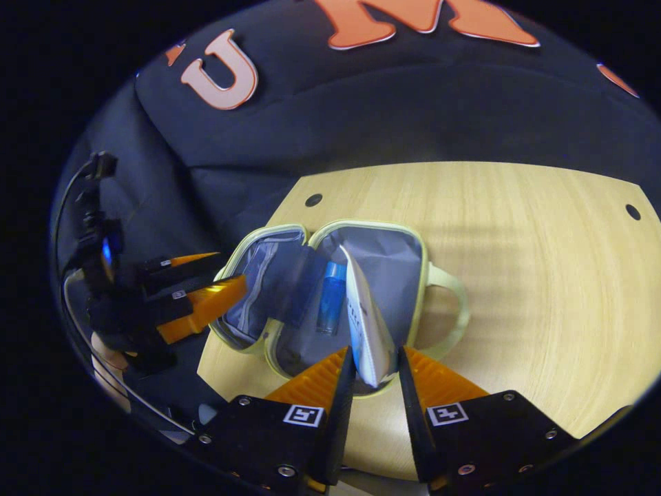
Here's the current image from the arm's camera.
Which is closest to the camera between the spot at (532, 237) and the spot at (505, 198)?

the spot at (532, 237)

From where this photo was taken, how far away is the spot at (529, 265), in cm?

25.2 centimeters

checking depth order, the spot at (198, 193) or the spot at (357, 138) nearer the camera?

the spot at (357, 138)

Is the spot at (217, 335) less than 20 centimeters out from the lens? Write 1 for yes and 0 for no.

0

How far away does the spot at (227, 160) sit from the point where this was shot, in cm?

61.2 centimeters

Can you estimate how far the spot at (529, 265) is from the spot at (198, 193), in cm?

100.1 centimeters

